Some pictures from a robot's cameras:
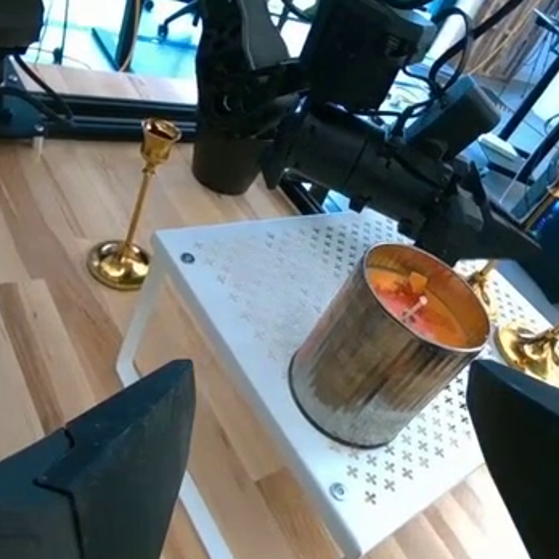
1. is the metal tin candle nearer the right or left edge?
right
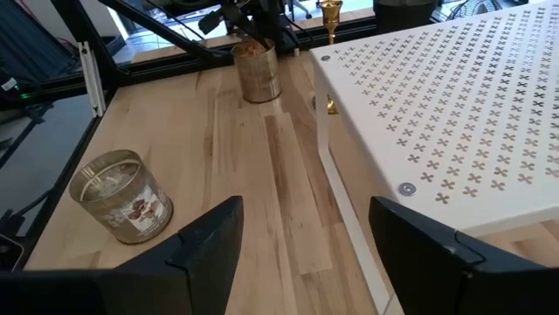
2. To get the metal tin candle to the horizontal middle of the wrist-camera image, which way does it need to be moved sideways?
right
